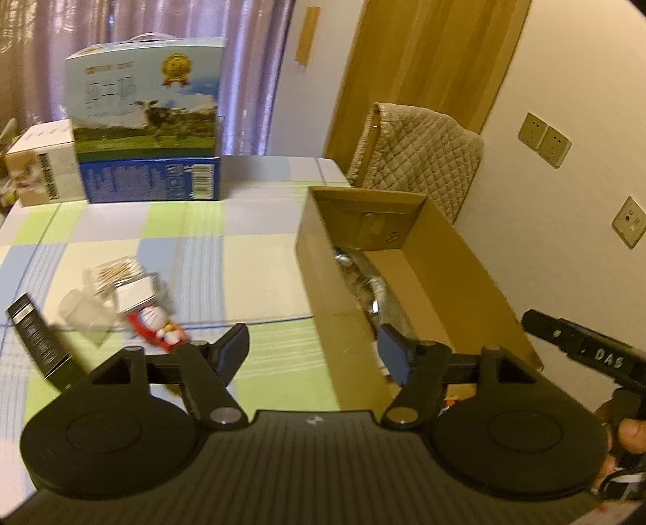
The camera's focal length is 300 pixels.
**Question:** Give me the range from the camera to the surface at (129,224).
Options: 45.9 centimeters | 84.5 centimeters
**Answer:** 45.9 centimeters

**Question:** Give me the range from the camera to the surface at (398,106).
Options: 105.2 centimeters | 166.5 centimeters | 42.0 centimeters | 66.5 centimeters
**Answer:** 66.5 centimeters

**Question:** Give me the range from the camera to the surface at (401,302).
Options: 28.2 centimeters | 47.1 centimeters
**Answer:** 47.1 centimeters

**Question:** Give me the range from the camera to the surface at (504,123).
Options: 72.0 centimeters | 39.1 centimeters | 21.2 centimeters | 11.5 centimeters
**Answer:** 72.0 centimeters

